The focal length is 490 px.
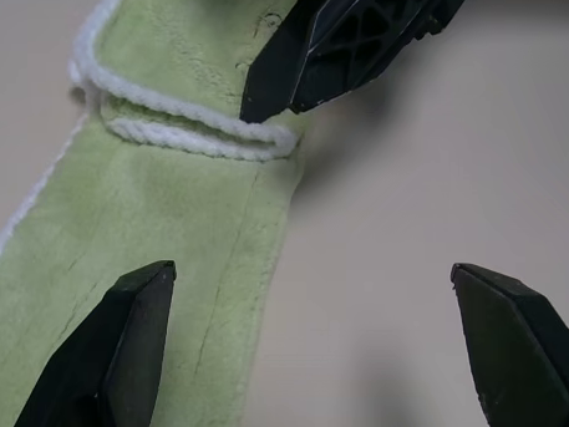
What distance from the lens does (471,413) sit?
16.2 centimetres

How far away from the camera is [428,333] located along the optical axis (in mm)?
182

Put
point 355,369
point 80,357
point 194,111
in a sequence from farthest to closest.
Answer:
point 194,111 → point 355,369 → point 80,357

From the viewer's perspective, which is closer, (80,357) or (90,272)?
(80,357)

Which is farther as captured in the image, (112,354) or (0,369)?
(0,369)

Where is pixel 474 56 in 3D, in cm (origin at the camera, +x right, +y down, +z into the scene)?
(11.2, -9.2, 29.4)

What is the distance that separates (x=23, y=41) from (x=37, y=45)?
0.015 metres

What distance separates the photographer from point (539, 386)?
0.280ft

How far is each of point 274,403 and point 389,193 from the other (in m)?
0.109

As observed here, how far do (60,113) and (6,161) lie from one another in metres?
0.043

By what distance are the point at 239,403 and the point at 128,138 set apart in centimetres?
14.6

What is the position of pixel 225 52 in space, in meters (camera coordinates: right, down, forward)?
(-0.033, -0.089, 0.274)

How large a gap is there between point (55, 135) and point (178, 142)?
79 millimetres

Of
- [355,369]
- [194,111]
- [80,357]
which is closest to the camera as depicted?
[80,357]

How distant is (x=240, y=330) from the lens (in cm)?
18.4

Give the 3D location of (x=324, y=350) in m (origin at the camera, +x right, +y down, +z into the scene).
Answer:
(0.014, 0.050, 0.179)

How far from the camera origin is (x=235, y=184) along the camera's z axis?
0.227 metres

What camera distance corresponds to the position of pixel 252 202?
0.222 meters

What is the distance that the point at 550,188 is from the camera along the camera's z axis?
0.736 feet

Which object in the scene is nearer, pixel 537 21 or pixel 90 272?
pixel 90 272

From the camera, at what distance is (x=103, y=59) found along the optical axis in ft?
0.856

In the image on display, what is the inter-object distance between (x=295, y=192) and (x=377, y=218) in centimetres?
4.0

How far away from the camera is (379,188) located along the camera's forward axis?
0.230 metres
